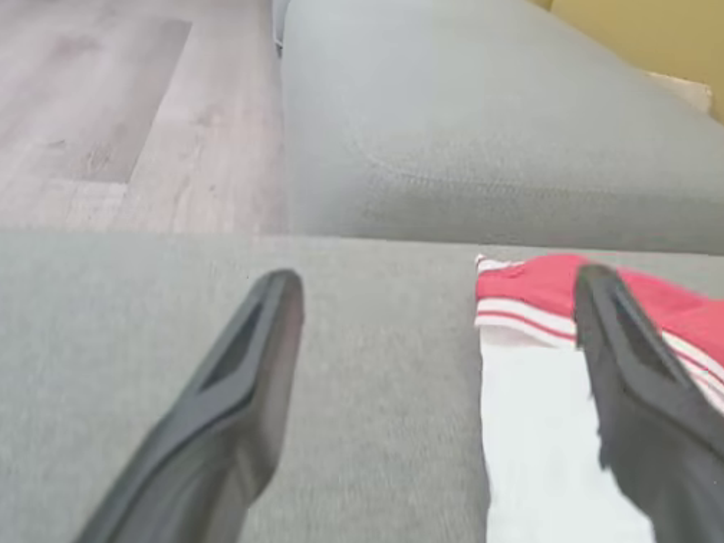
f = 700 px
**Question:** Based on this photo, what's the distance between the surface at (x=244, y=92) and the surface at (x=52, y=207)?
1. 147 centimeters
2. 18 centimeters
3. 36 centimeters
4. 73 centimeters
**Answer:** 4

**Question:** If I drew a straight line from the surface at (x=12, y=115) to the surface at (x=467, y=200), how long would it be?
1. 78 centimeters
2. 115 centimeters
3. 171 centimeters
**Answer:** 2

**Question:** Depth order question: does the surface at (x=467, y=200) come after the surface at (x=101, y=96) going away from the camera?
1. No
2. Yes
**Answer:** 1

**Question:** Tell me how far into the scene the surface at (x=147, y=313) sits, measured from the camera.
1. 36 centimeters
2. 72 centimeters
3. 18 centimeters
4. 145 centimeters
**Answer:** 1

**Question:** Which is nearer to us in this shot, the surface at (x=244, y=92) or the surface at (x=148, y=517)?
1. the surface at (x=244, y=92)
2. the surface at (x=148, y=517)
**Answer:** 2

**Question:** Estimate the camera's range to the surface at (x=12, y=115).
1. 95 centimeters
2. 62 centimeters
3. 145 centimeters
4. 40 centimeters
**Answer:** 3

